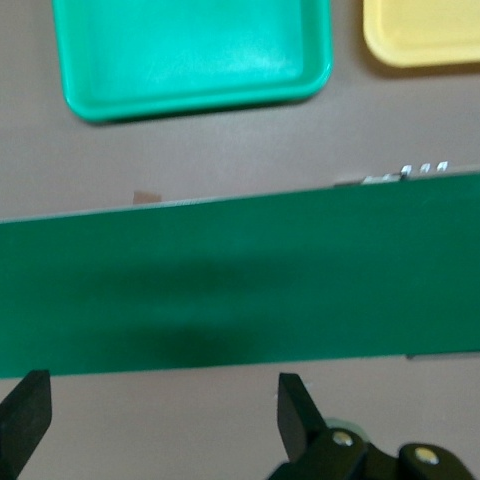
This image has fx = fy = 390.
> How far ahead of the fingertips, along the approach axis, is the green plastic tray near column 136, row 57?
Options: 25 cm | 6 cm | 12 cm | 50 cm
25 cm
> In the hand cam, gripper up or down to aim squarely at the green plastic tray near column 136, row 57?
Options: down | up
up
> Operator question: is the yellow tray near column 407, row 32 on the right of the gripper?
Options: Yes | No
Yes
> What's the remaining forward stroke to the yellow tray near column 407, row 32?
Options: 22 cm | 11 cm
22 cm
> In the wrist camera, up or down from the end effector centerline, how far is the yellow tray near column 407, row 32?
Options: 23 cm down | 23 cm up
23 cm up
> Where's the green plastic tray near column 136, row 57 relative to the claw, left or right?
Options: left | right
left
